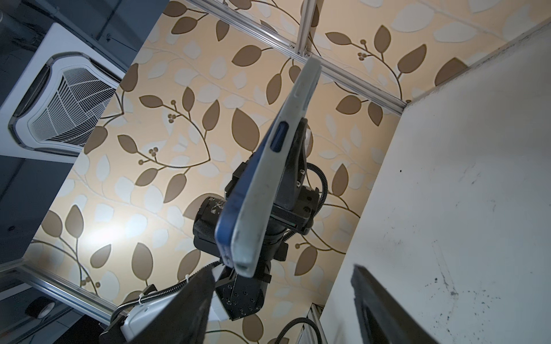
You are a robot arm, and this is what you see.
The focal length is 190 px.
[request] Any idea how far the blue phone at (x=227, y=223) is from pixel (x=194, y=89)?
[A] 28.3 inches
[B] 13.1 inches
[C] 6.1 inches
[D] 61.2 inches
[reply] A
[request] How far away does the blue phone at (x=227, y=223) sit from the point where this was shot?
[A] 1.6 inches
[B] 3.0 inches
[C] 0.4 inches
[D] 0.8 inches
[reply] B
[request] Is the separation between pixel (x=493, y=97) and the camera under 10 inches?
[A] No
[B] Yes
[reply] A
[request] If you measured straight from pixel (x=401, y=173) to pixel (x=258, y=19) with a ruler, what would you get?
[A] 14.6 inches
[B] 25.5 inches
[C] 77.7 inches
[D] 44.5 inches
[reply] B
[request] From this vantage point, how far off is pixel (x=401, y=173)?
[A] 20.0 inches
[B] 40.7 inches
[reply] A
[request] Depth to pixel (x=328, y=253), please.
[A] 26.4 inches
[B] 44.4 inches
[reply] A
